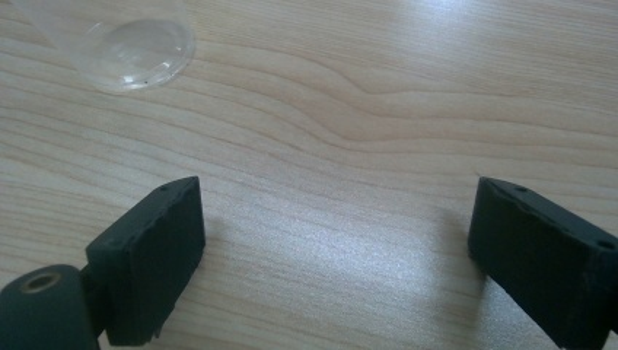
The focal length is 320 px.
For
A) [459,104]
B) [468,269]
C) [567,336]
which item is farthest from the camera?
[459,104]

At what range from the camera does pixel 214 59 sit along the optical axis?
0.140m

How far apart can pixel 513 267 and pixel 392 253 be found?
35 millimetres

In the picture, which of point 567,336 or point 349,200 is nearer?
point 567,336

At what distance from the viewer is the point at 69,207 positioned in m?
0.108

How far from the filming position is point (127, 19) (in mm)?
121

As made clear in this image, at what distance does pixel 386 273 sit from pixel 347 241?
16 mm

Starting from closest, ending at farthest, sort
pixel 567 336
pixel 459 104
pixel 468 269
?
pixel 567 336, pixel 468 269, pixel 459 104

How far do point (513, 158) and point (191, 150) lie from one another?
12.1 centimetres

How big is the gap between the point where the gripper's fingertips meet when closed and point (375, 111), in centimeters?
4.0

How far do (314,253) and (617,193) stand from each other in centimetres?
11.1

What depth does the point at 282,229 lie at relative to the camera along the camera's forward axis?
106 mm

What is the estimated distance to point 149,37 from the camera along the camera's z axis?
0.437ft

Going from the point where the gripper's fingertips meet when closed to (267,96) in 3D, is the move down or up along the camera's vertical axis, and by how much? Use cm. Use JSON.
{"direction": "up", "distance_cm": 3.8}

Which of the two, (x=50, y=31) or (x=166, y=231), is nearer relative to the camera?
(x=166, y=231)

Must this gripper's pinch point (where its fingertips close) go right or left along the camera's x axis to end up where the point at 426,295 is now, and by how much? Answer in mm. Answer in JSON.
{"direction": "right", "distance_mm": 27}

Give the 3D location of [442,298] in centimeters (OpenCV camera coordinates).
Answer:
(4.1, 3.8, 9.6)

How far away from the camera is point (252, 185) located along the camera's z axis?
4.43 inches

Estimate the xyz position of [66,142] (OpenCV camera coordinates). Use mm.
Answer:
(-93, -12, 121)

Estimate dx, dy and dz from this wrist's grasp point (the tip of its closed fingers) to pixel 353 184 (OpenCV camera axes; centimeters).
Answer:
(0.7, -0.3, 0.1)

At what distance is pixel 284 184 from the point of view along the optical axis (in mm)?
113

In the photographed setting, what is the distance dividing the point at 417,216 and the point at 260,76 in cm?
8.5

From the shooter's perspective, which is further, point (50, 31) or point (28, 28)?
point (28, 28)

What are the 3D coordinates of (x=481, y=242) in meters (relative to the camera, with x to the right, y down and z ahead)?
(0.046, 0.018, 0.085)

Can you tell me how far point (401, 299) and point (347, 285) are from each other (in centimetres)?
1.7

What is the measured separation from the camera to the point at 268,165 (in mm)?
116

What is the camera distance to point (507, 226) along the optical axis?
0.075 meters
